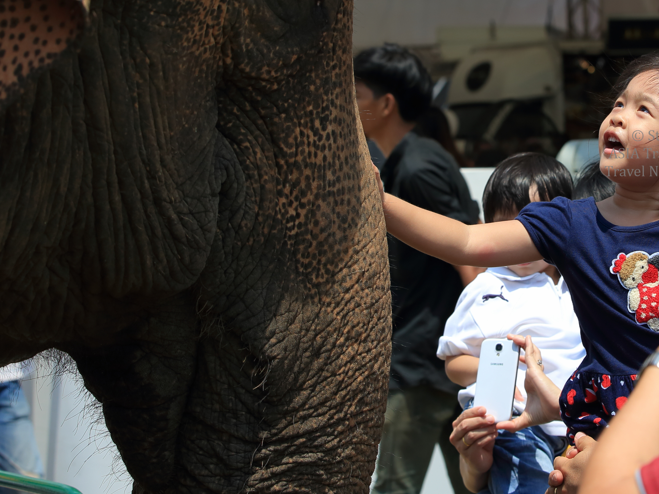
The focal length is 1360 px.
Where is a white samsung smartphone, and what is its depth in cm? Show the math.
Position in the image: (497, 377)
Edges: (495, 420), (498, 338)
Size in the image = √((498 − 495)² + (420 − 338)²) = 82 px
Real size ≈ 13.0 cm
Depth = focal length × real size / size in the image = 1360 × 13.0 / 82 = 215.6 cm
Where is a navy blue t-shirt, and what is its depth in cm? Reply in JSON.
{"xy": [629, 270], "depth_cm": 189.5}
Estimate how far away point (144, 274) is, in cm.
162.3
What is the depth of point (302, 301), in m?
1.678
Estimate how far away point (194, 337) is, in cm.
168.6
